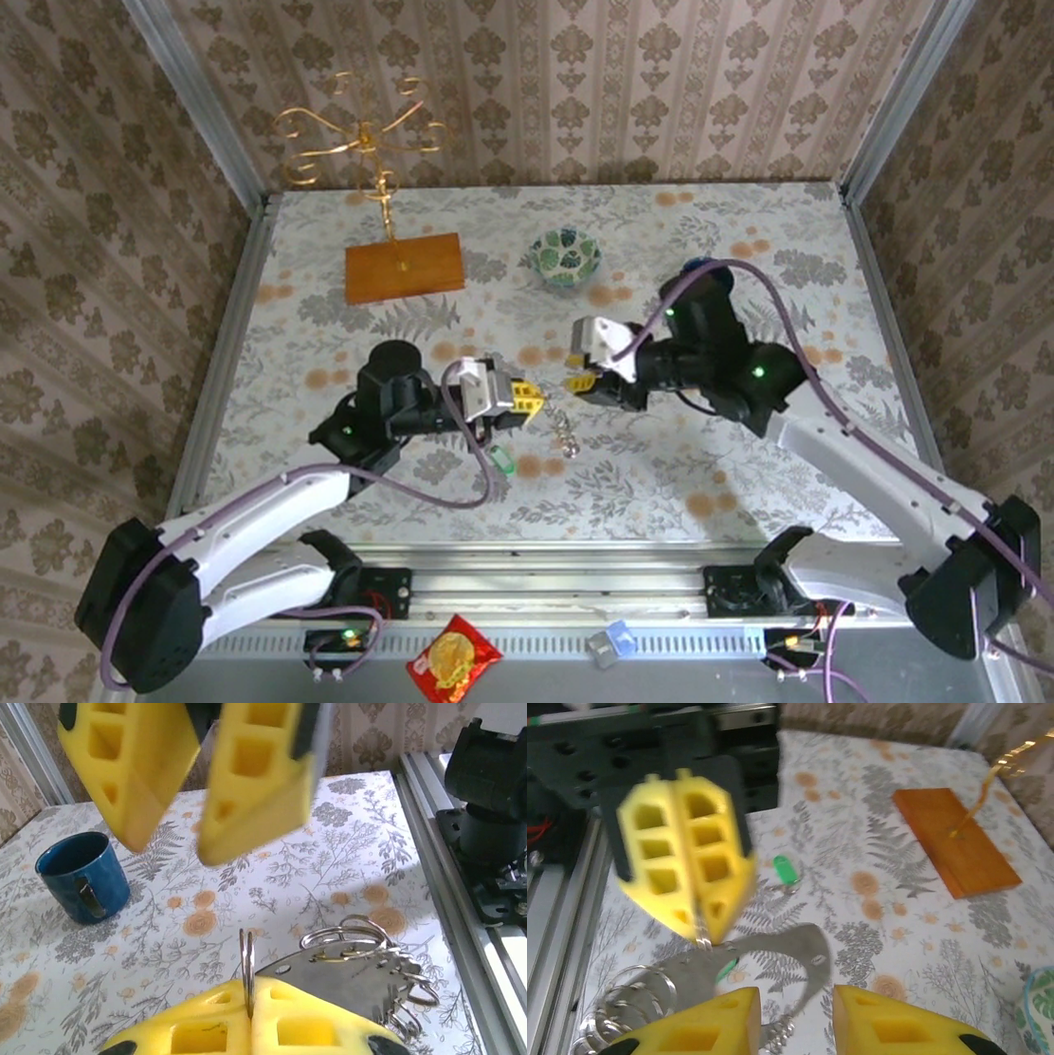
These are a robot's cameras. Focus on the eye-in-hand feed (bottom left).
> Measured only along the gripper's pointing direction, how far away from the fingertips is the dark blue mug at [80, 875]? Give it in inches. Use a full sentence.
To be level with the dark blue mug at [80, 875], the gripper must still advance 11.4in.
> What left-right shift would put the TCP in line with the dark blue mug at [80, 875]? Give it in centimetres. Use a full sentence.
For the fingers to line up with the dark blue mug at [80, 875], the hand should shift 18.4cm to the left.
